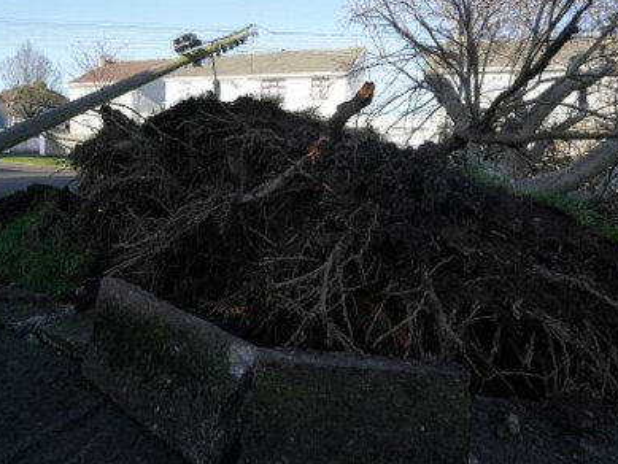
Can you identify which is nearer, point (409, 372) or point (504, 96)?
point (409, 372)

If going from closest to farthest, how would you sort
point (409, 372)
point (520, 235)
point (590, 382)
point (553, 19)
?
point (409, 372), point (590, 382), point (520, 235), point (553, 19)

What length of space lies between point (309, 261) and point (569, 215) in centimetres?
250

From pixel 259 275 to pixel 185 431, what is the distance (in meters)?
0.75

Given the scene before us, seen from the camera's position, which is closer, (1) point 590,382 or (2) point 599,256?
(1) point 590,382

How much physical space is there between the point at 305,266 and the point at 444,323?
2.38ft

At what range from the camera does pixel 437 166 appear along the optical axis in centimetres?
259

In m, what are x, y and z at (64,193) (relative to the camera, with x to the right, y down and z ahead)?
(-2.25, -0.37, 4.06)

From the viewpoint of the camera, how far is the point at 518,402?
6.17 feet

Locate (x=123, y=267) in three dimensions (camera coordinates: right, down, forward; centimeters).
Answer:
(-102, 19, 247)

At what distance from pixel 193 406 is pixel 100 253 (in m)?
2.03

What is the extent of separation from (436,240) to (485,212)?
0.52m

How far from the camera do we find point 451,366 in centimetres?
168

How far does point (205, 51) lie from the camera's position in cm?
1444

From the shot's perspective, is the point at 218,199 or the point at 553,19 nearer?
the point at 218,199

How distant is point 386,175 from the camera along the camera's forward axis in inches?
93.3

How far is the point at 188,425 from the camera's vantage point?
1722 mm

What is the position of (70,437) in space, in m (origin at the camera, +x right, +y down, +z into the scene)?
(-0.92, 0.78, 1.80)

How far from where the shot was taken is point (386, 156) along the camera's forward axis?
2586 mm

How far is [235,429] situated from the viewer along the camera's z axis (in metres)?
1.70

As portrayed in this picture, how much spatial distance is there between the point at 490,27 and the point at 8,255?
6392 mm

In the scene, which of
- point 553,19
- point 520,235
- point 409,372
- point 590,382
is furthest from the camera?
point 553,19

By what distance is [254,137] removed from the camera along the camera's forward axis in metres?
2.61
